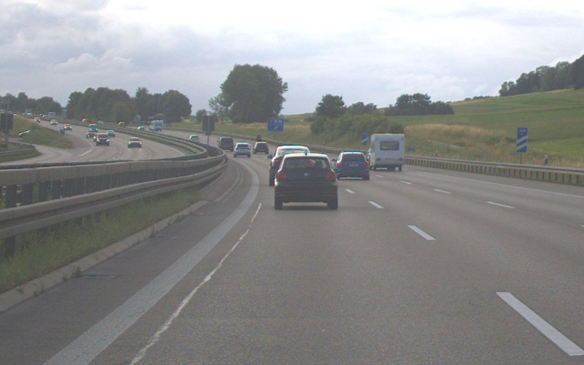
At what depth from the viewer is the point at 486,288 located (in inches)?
787

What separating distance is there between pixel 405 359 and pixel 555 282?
776 centimetres

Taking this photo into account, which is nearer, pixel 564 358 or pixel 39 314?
pixel 564 358

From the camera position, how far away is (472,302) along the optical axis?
17887mm

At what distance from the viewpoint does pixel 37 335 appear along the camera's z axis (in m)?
14.6

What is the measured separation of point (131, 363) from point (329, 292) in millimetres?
6621

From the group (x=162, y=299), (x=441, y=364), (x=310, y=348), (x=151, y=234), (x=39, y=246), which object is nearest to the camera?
(x=441, y=364)

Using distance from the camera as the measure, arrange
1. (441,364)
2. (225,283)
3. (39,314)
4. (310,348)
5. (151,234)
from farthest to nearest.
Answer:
(151,234) → (225,283) → (39,314) → (310,348) → (441,364)

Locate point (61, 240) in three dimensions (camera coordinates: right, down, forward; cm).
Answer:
(-299, 76, 2361)

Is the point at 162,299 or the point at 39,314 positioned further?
the point at 162,299

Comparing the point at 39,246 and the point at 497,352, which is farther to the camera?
the point at 39,246

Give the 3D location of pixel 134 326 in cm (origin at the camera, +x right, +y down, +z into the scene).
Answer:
(-133, 121, 1542)

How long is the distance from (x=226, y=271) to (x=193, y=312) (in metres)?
5.55

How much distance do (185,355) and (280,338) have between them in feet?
4.40

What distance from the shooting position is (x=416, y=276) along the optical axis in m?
21.5

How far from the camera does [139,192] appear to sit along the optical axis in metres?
32.6

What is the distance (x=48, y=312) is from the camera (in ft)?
55.2

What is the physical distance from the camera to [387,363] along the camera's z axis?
1289cm

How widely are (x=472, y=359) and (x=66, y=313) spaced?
485 centimetres

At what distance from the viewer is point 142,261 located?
2450cm

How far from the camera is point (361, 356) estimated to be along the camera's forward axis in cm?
1335

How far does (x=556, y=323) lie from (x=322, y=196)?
29383 mm

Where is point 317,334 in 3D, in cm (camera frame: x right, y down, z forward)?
(21, 125, 1501)
